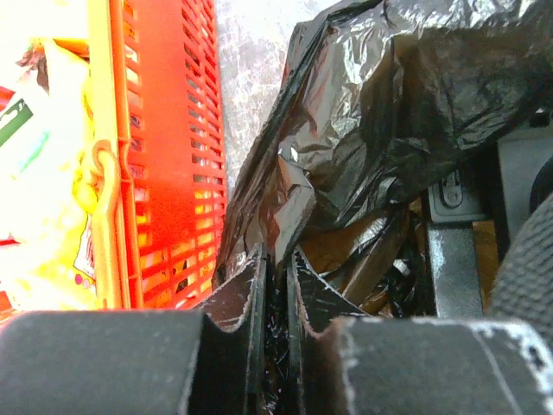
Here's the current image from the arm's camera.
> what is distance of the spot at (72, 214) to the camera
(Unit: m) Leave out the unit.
0.172
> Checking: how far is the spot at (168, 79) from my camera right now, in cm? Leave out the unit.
27.6
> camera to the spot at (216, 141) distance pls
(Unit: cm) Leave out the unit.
39.4
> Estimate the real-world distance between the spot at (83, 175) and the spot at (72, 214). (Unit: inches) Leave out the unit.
0.9
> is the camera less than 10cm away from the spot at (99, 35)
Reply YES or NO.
NO
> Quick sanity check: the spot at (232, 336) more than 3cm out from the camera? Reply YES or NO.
YES
